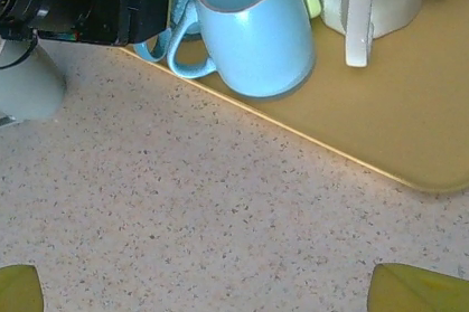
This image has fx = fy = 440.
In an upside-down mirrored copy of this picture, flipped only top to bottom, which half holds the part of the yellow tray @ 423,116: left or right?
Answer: right
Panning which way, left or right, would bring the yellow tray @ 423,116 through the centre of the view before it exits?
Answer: right
